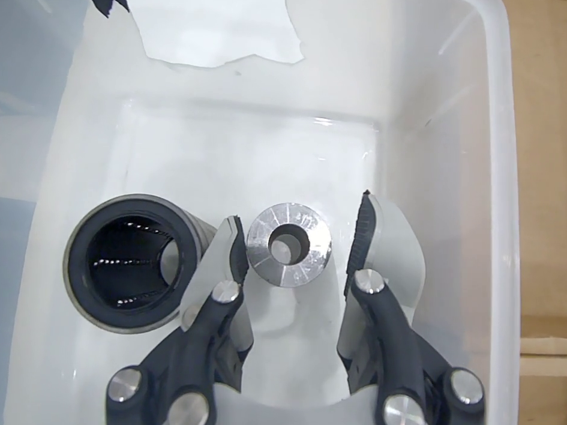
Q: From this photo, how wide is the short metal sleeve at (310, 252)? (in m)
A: Probably around 0.038 meters.
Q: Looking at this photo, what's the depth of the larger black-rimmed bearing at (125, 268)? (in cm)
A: Roughly 12.5 centimeters from the viewpoint.
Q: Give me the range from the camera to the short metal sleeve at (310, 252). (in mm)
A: 128 millimeters or so.
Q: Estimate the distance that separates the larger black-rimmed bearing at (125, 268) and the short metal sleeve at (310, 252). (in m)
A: roughly 0.082 meters
